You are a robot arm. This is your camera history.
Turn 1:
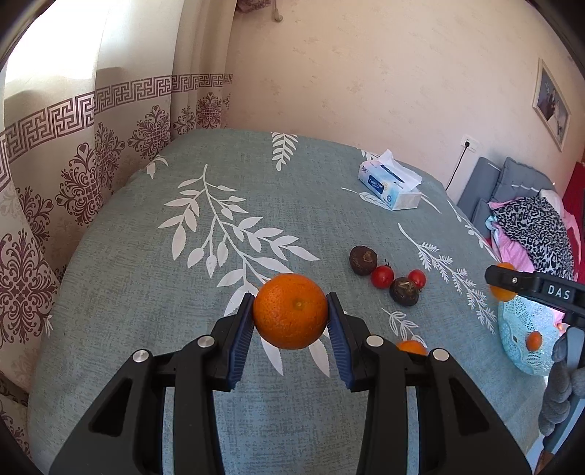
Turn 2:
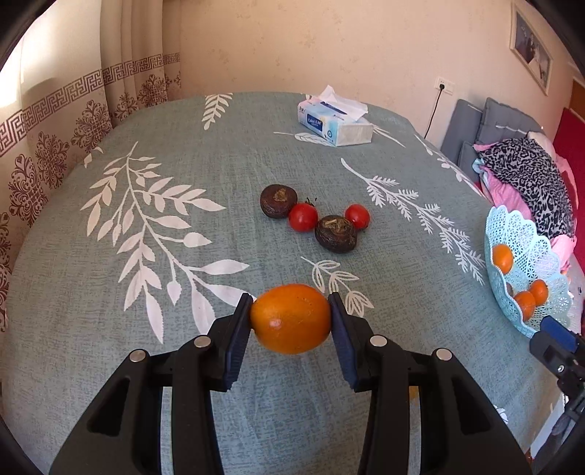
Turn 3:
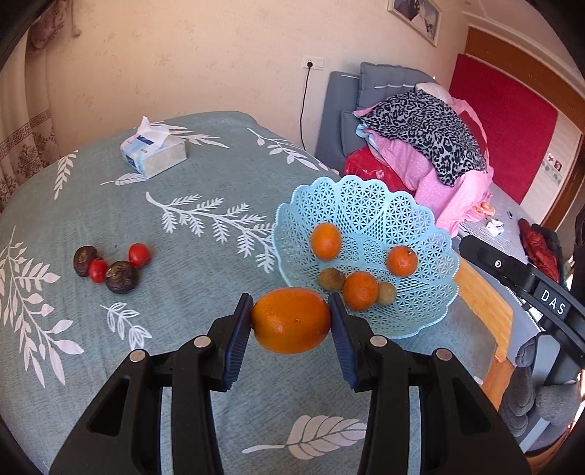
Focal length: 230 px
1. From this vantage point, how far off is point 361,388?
61 mm.
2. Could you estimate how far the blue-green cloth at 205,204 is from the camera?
300 mm.
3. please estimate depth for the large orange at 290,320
96 mm.
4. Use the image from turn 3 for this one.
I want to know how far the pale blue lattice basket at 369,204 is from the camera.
296 mm.
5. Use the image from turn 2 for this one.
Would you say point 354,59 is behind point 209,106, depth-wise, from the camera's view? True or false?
True.
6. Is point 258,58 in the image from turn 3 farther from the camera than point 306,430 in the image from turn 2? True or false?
True.
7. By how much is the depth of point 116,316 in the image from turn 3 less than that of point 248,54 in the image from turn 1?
613 mm.
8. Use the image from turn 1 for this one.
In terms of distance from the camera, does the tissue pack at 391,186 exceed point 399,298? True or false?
True.
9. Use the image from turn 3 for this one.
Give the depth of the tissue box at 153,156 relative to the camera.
307 mm.
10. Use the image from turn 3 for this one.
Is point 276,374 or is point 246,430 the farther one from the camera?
Point 276,374.
